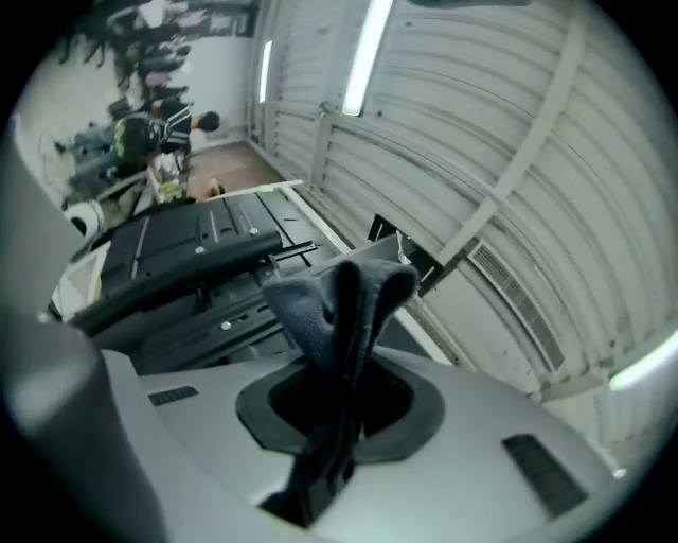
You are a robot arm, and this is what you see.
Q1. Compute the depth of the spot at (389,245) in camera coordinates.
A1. 0.372 m

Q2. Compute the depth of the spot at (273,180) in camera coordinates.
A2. 2.457 m

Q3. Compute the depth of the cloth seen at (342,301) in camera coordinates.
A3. 0.072 m

